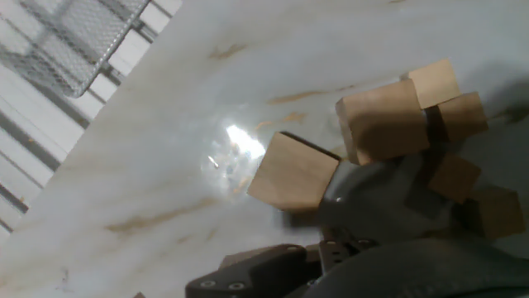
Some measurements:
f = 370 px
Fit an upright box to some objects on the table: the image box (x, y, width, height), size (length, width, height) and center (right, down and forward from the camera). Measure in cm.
1. wooden block: [461, 186, 65, 53], [3.4, 3.4, 3.1], [17.0, 4.7, 28.3] cm
2. wooden block: [417, 151, 64, 53], [3.3, 3.0, 2.9], [13.8, 2.0, 28.6] cm

